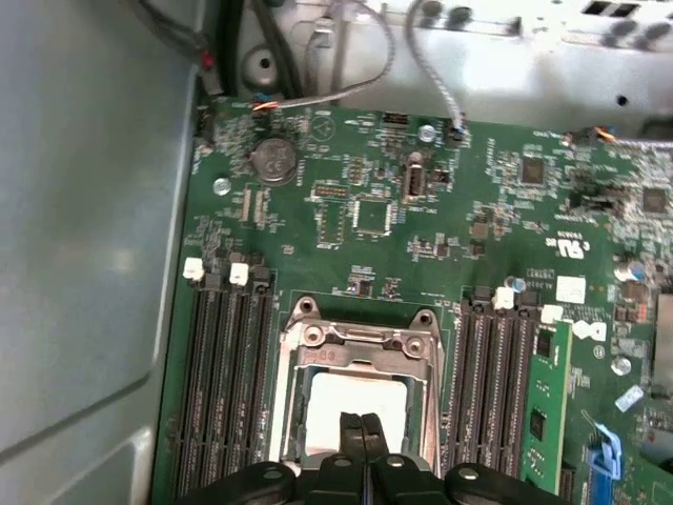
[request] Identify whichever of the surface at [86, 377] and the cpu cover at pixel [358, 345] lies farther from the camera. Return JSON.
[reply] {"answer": "cpu cover at pixel [358, 345]"}
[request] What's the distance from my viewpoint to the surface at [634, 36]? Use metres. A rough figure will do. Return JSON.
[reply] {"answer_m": 0.21}
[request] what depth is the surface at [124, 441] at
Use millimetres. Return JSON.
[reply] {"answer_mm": 167}
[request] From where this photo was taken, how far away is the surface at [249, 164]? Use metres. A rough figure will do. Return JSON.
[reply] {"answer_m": 0.19}
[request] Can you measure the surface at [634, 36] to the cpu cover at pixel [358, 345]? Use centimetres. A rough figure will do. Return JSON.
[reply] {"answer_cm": 21}
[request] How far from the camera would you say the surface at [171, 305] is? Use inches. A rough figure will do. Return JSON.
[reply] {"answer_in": 8}
